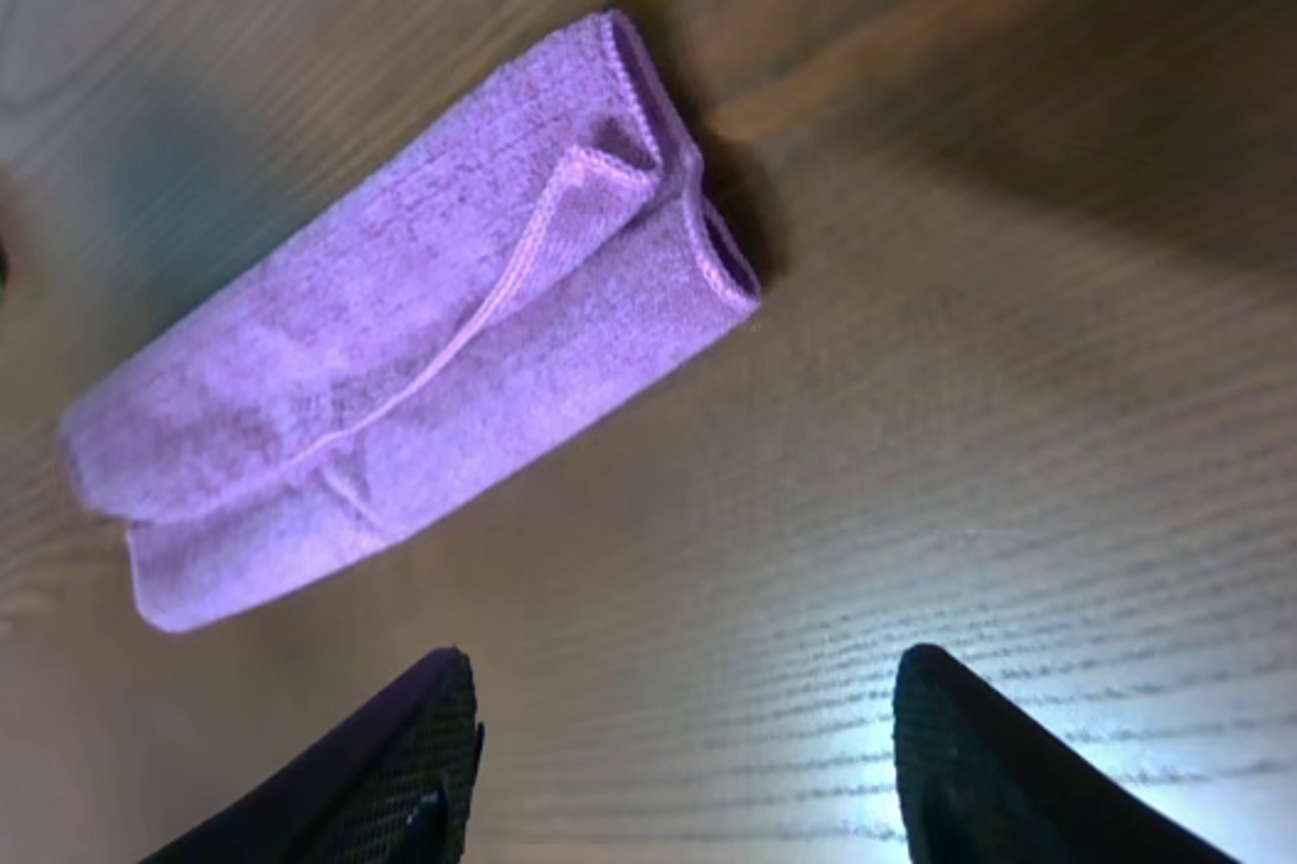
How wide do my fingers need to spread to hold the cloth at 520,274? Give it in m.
0.100 m.
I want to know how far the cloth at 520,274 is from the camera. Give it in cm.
21.9 cm.
